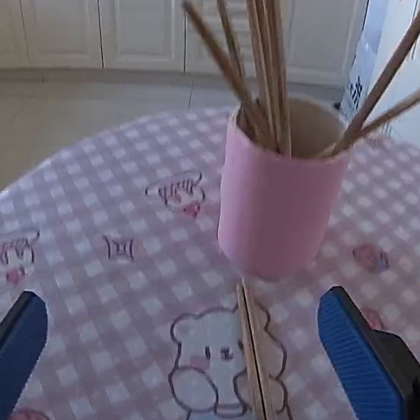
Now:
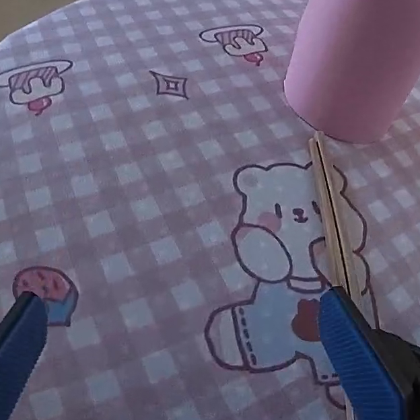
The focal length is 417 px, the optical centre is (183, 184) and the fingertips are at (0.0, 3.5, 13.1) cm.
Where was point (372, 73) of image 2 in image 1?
[280, 227]
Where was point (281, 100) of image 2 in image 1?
[215, 248]
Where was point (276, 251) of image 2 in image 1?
[205, 386]
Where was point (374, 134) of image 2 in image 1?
[298, 269]
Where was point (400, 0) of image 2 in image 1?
[289, 171]
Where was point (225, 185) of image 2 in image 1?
[163, 336]
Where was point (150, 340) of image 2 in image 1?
out of view
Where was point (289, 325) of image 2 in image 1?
out of view
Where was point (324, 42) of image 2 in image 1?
[238, 206]
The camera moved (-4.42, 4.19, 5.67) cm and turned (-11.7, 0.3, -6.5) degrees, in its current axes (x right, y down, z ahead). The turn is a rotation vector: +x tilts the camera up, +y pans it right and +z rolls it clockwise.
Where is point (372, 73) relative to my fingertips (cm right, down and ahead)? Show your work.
Match in image 1: (280, 227)
Lens distortion: too large to triangulate
Depth ≈ 20.8 cm
Right of the camera ≈ 10.5 cm
Down from the camera ≈ -6.1 cm
From the fingertips = (right, down, depth) - fingertips = (10.5, -6.1, 20.8) - (0.0, 3.5, 13.1) = (10.5, -9.6, 7.7) cm
Is that point where the fingertips would close? no
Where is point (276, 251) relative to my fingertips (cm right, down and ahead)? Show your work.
Match in image 1: (205, 386)
Lens distortion: large, but it has little effect on this depth
With the camera's turn undone = (205, 386) rotated by (11.7, -0.3, 6.5) degrees = (185, 290)
Parallax in x = 185 - 276 = -91 px
Pixels from centre = 185 - 183 = 2 px
Depth = (focal length * move right - pixels from centre * move ahead) / parallax = (417 * (-4.42) - 2 * 5.67) / (-91) = (-1843.14 - 11.34) / (-91) = -1854.48 / (-91) = 20.4 cm
Right of the camera ≈ 4.7 cm
Down from the camera ≈ 3.4 cm
From the fingertips = (right, down, depth) - fingertips = (4.7, 3.4, 20.4) - (0.0, 3.5, 13.1) = (4.7, -0.1, 7.3) cm
Is that point where the fingertips would close? no
